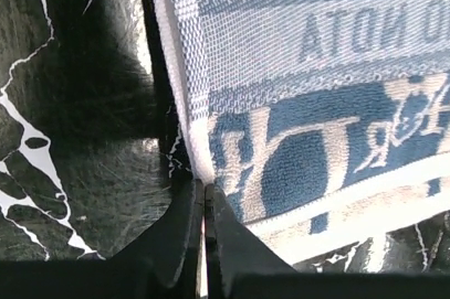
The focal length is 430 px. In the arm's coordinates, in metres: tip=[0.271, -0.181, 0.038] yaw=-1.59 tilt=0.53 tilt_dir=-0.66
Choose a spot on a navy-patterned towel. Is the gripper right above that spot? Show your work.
Navy-patterned towel: pixel (386, 15)
Where the gripper would land: (181, 157)
Gap right in the image ≈ 0.076 m
Gap up in the image ≈ 0.055 m
Image right, in the arm's axes = (cos(yaw), sin(yaw)) = (cos(-1.59), sin(-1.59)) = (-0.019, -1.000)
Image up, in the arm's axes = (-sin(yaw), cos(yaw)) = (1.000, -0.019)
Move = gap right * image right + gap up * image up = 0.076 * (-0.019, -1.000) + 0.055 * (1.000, -0.019) = (0.054, -0.077) m
New position = tip + move = (0.271, -0.181) + (0.054, -0.077) = (0.325, -0.258) m
Distance to move = sqrt(0.054^2 + (-0.077)^2) = 0.094 m
Lined up (within 0.02 m)? 0.094 >= 0.02, so no
